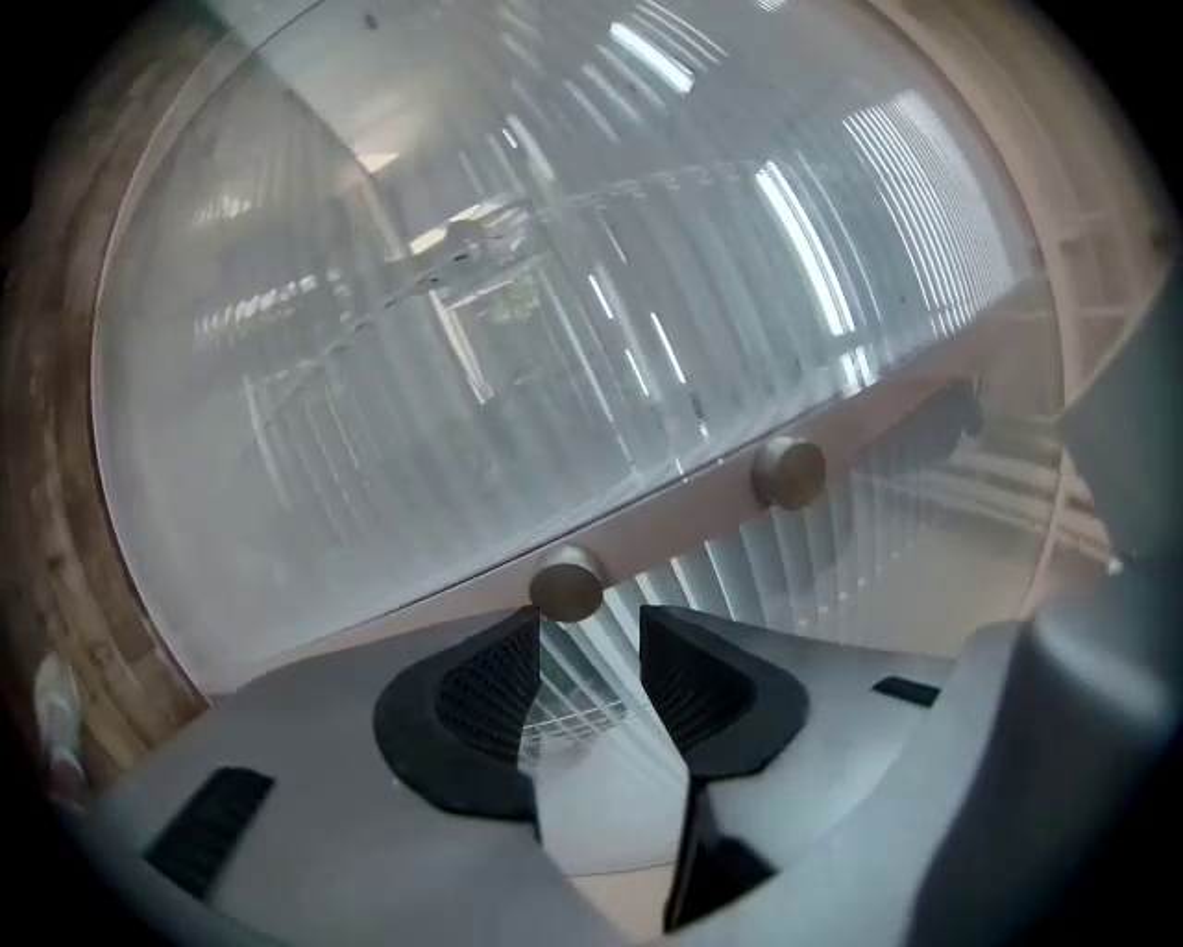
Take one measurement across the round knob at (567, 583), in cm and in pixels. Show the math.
Physical size ≈ 2.6 cm
Edges: (538, 569), (601, 600)
Size in pixels = √((601 − 538)² + (600 − 569)²) = 70 px
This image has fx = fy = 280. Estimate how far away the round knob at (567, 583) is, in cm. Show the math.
Distance from the camera = focal length × physical size / size in pixels = 280 × 2.6 / 70 = 10.4 cm
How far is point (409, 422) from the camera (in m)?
0.122
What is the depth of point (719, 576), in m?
0.172
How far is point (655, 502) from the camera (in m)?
0.111
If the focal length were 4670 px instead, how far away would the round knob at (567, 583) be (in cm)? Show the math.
Distance from the camera = focal length × physical size / size in pixels = 4670 × 2.6 / 70 = 173.5 cm
